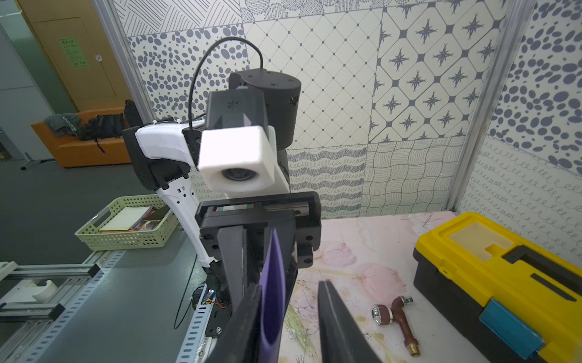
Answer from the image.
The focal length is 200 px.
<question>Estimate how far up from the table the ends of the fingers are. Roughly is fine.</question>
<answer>44 cm</answer>
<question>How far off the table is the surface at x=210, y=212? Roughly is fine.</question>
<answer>43 cm</answer>
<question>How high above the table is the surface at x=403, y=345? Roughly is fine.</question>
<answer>0 cm</answer>
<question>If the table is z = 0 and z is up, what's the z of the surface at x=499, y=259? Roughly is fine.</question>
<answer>18 cm</answer>
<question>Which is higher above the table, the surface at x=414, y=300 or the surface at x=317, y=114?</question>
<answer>the surface at x=317, y=114</answer>
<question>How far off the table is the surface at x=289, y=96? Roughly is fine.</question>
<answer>50 cm</answer>
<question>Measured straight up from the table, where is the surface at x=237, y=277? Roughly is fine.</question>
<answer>42 cm</answer>
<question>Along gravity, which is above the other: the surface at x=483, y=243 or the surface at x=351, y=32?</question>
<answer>the surface at x=351, y=32</answer>
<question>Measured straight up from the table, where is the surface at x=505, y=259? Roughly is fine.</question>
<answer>18 cm</answer>
